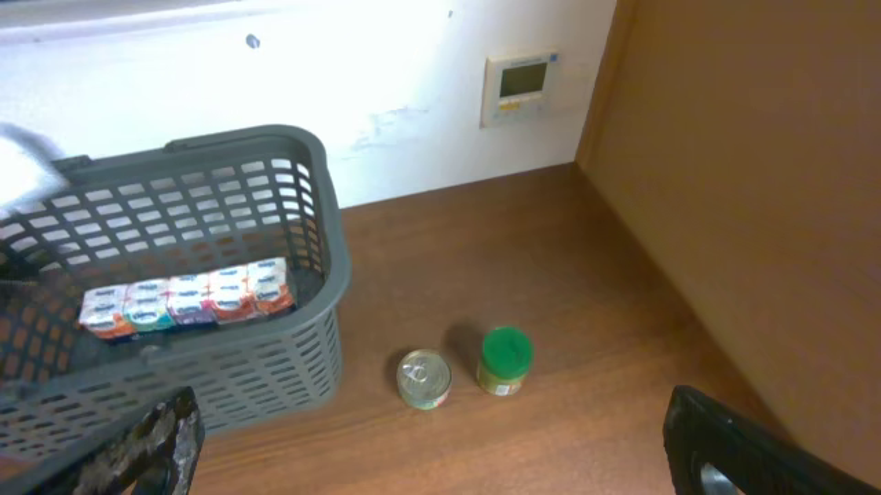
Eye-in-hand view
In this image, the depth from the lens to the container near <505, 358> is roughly 0.570m.
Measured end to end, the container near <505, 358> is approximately 0.096m.
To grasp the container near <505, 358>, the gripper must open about 0.062m.
